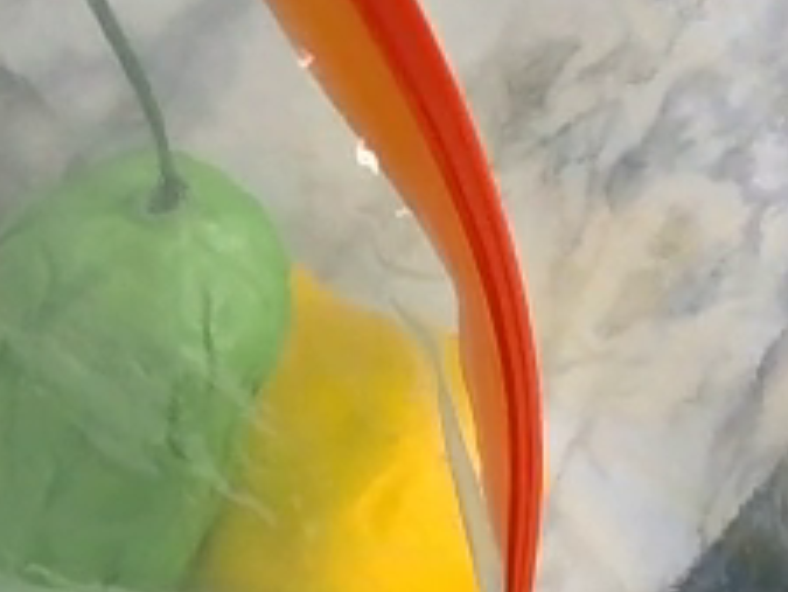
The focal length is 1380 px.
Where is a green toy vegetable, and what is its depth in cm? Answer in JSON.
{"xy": [131, 296], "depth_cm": 31.4}
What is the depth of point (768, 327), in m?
0.57
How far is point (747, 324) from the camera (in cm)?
56.2
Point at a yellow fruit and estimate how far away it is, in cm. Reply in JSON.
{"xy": [341, 523], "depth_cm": 28.7}
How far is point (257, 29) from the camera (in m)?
0.36
